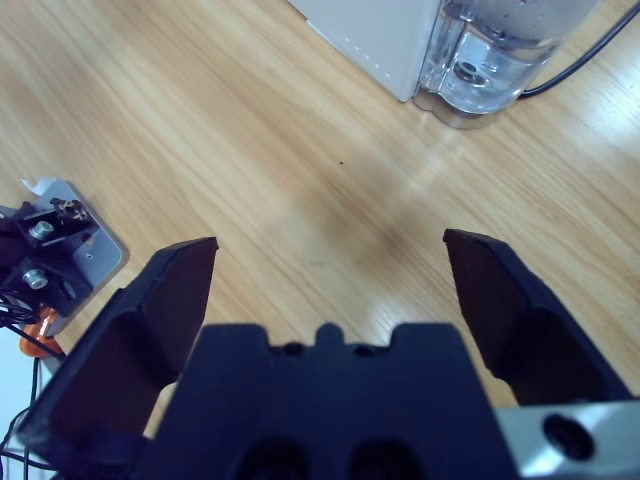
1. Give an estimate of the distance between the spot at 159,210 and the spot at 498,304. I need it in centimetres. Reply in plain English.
A string stretched from the spot at 159,210 to the spot at 498,304 would measure 28.4 centimetres.
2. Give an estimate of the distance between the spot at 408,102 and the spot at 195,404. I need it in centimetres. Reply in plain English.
A string stretched from the spot at 408,102 to the spot at 195,404 would measure 28.2 centimetres.
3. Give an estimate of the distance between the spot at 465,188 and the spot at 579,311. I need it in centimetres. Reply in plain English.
A string stretched from the spot at 465,188 to the spot at 579,311 would measure 13.1 centimetres.
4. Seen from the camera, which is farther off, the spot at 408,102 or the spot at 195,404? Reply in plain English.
Of the two, the spot at 408,102 and the spot at 195,404, the farther is the spot at 408,102.
